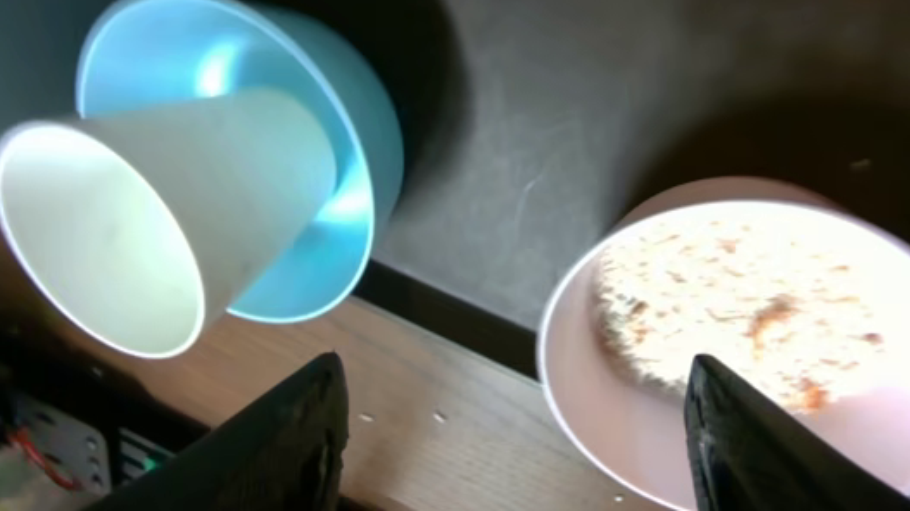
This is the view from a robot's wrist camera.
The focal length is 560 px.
(1) Please report the up or down distance, in the wrist camera image, between the gripper's pointing line and the round white bowl near <903, 427>.
Solution: Should be 6.8 cm down.
(2) Question for the scene: gripper goes 2.8 cm ahead in its facing direction — is the round white bowl near <903, 427> still beyond it? Yes or no?
Solution: Yes.
(3) The distance from the gripper fingertips to the cup near <156, 199> is what?
Solution: 11.4 cm.
(4) How far left/right must the TCP travel to sit in line with the round white bowl near <903, 427>?
Solution: Best guess: 12.5 cm right.
